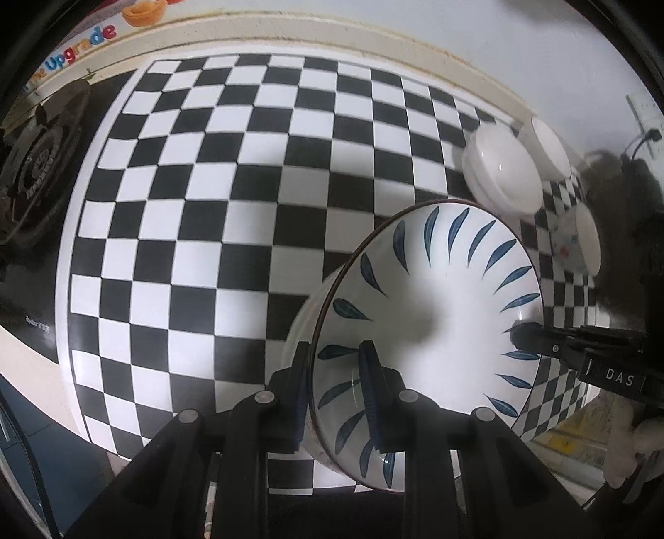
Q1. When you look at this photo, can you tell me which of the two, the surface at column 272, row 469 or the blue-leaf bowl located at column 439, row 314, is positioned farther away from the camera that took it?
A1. The surface at column 272, row 469

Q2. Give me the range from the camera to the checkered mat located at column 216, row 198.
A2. Around 198 mm

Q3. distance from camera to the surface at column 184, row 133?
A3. Around 194 mm

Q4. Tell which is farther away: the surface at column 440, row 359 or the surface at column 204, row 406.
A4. The surface at column 204, row 406

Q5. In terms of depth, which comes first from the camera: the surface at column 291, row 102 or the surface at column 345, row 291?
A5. The surface at column 345, row 291

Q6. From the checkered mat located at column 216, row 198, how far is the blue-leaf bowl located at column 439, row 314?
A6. Around 200 mm

